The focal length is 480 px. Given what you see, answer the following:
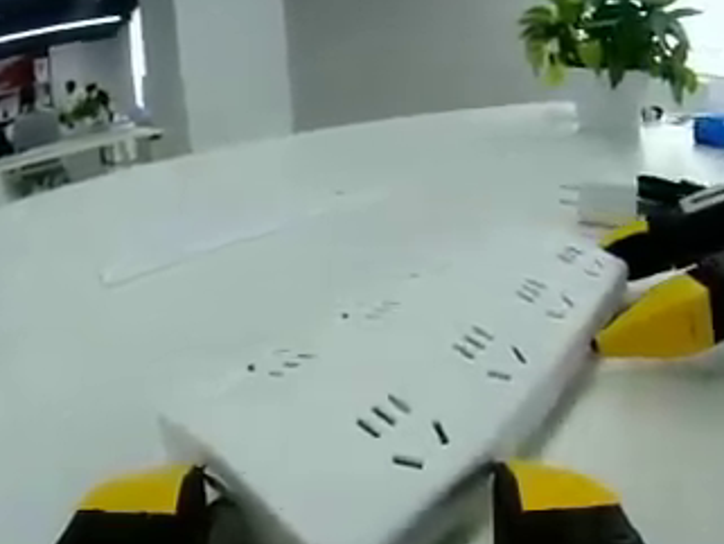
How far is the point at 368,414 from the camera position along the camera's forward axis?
0.119 metres

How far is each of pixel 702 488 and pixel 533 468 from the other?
0.230 feet

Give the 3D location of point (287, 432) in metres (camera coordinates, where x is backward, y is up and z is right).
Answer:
(-0.112, -0.040, -0.018)

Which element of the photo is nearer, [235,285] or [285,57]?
[235,285]

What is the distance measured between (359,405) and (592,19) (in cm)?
86.9

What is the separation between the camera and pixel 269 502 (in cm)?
9.5

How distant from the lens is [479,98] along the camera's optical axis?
2.509 m

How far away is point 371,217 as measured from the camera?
1.264ft

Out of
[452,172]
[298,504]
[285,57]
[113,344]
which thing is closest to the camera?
[298,504]

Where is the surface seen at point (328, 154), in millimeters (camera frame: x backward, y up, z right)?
(-708, 177, -51)

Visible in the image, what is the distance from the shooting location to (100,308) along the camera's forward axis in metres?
0.261

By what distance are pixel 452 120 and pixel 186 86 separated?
1863 millimetres

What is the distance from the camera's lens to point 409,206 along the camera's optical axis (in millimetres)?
409

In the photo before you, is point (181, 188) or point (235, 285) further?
point (181, 188)

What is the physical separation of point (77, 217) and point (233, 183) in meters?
0.198

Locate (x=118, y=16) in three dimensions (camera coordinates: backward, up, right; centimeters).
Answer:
(-426.2, 282.6, -269.6)

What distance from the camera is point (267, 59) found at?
8.522ft

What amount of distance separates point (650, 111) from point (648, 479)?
1266 mm

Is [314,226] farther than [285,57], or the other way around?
[285,57]

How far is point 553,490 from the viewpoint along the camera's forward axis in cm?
9.0

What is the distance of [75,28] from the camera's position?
4.075m

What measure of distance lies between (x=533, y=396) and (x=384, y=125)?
3.123 feet

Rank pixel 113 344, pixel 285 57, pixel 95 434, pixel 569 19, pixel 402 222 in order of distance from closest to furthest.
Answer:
pixel 95 434 → pixel 113 344 → pixel 402 222 → pixel 569 19 → pixel 285 57
